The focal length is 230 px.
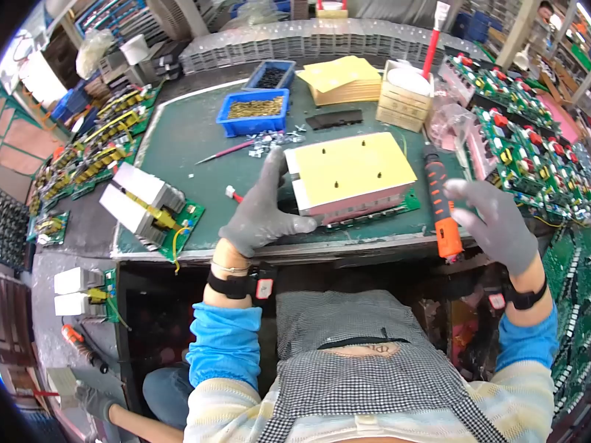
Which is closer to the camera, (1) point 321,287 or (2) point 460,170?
(2) point 460,170

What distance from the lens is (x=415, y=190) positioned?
0.381 m

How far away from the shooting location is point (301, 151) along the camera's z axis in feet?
1.065

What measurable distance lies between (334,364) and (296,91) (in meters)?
0.588

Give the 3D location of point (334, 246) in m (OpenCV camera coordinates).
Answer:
(0.063, 0.040, 0.362)

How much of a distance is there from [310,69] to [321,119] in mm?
141

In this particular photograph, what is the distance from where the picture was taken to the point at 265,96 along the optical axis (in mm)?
463

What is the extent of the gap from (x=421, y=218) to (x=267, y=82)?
487mm

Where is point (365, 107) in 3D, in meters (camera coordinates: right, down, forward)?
(0.160, -0.268, 0.468)

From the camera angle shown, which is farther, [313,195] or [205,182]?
[205,182]

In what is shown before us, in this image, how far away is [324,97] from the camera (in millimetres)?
459

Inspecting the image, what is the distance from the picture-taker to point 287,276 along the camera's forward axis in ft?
1.990

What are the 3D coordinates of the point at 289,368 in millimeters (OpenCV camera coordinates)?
(-10, 189, 247)

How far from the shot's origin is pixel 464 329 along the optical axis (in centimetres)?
58.8

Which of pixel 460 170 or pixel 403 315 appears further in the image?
pixel 403 315

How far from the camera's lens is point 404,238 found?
35.1 cm

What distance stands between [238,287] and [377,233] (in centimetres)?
23.7

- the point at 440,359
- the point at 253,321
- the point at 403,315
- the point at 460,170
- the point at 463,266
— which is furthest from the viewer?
the point at 463,266

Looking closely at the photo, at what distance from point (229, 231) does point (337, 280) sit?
0.377 metres

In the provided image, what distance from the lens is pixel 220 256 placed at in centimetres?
31.5

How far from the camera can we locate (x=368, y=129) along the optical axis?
0.442 meters

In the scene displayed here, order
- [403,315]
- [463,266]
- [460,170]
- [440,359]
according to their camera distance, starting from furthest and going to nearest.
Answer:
[463,266]
[403,315]
[460,170]
[440,359]

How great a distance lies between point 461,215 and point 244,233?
287 millimetres
